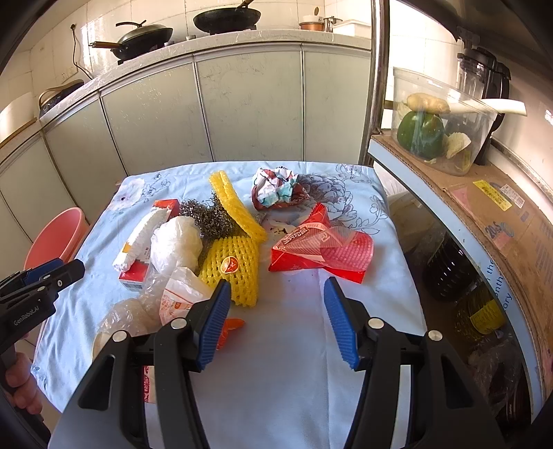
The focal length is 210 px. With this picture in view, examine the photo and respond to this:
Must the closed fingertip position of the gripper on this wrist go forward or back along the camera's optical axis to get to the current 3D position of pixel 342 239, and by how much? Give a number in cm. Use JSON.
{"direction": "forward", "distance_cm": 6.2}

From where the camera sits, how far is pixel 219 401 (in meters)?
0.13

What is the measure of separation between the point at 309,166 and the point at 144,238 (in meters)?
0.26

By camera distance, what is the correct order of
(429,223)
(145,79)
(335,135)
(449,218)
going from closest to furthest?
(449,218), (429,223), (145,79), (335,135)

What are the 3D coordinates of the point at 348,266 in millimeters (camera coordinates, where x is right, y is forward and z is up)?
(68, 193, -37)

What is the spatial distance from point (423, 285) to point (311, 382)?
62.1cm

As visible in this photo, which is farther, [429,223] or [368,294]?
[429,223]

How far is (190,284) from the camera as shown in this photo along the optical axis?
145 mm

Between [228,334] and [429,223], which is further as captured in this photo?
[429,223]

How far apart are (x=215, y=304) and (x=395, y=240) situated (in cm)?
21.9

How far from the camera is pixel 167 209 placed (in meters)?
0.26

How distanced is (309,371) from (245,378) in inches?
2.11

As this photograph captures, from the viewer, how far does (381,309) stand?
0.574 ft

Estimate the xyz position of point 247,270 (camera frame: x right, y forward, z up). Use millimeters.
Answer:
(-27, 192, -39)

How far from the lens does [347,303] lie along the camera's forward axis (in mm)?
93

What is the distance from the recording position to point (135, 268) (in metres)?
0.20

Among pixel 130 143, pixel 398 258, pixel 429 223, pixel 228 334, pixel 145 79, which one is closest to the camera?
pixel 228 334

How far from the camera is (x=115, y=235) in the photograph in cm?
26.7

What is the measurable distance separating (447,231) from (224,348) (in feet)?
1.12

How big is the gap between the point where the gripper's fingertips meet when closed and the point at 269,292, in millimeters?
79

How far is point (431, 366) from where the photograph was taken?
1.82 inches

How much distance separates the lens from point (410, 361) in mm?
60

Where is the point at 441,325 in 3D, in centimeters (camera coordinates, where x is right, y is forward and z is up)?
(51.1, 46.1, -30.4)

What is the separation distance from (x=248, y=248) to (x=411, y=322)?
179 millimetres

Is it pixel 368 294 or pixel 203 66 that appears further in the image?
pixel 203 66

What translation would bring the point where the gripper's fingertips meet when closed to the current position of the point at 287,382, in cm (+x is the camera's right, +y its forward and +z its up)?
(0.7, 1.1, -8.9)

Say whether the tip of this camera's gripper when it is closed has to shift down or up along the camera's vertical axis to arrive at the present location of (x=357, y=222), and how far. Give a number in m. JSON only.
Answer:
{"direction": "up", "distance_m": 0.043}
